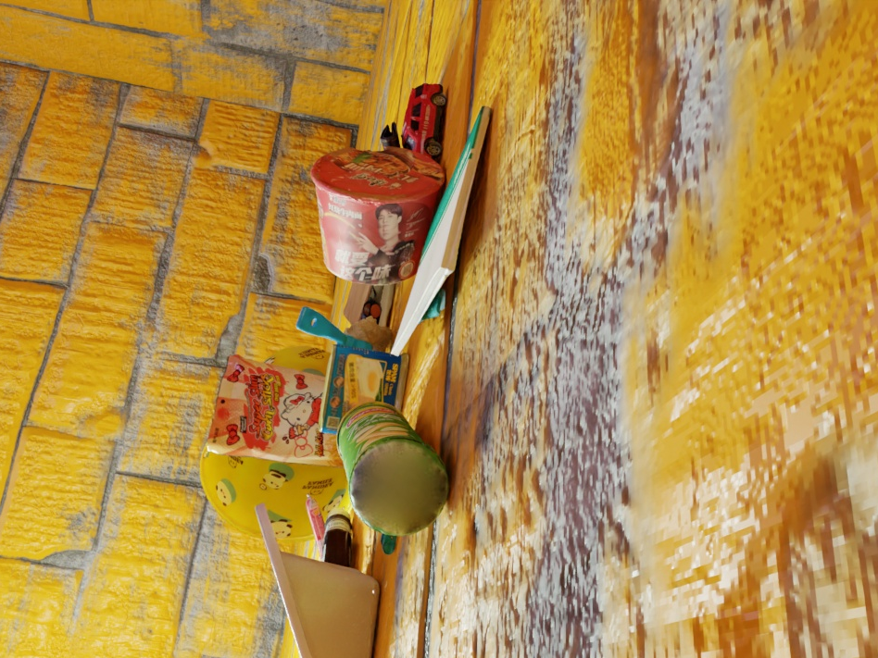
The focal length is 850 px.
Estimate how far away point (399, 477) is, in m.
0.655
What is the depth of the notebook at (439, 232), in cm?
74.3
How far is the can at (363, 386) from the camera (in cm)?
92.6
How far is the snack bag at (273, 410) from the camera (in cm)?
105.1
